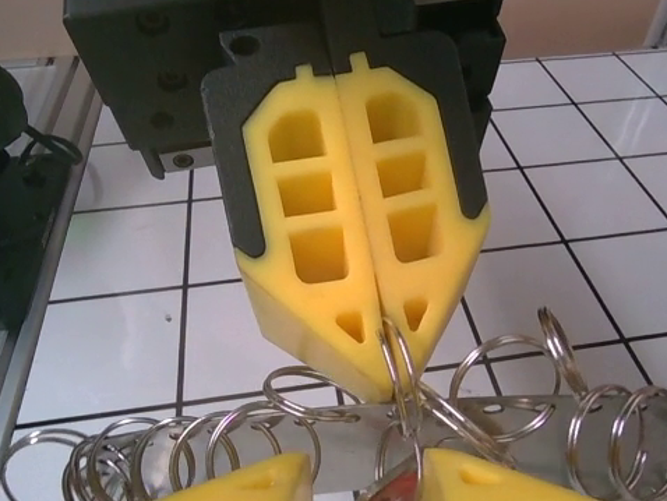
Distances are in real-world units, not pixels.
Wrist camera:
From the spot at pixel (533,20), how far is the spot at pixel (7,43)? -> 64.0 centimetres
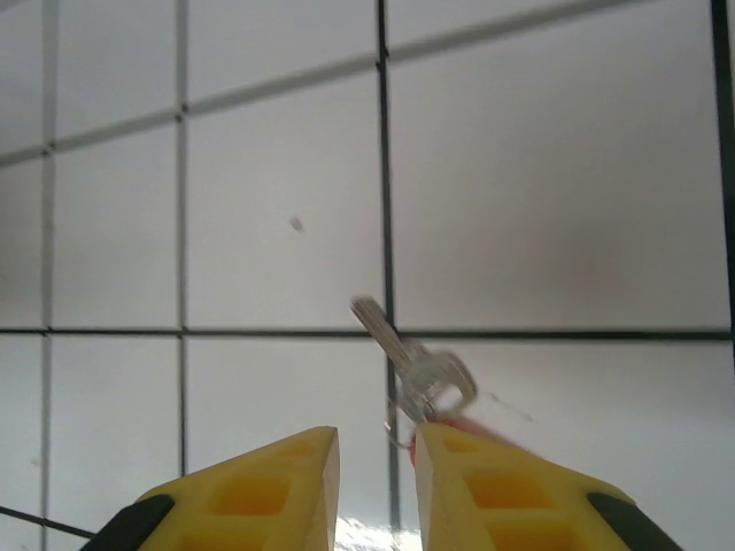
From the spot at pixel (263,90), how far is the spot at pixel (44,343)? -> 18.4 centimetres
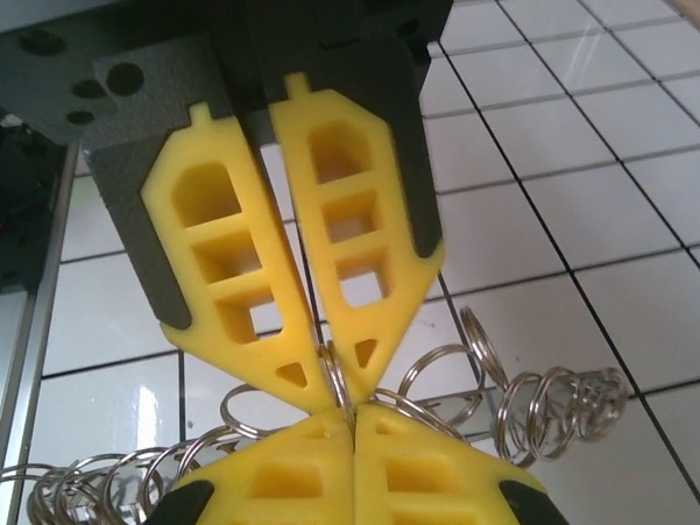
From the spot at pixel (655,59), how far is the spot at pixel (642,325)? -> 34.5 centimetres
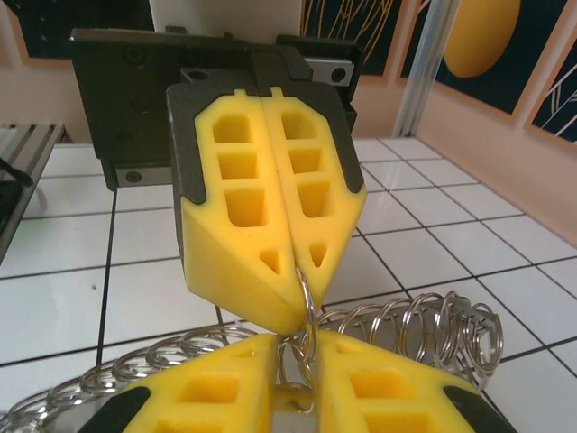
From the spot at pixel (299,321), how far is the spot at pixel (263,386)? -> 2.0 centimetres
